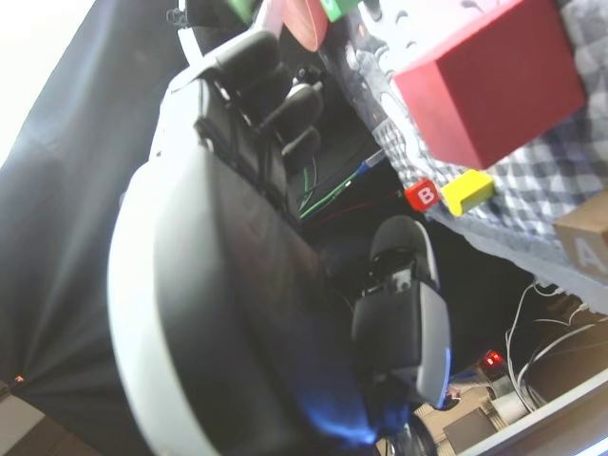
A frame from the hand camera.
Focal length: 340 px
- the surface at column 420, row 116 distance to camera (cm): 9.9
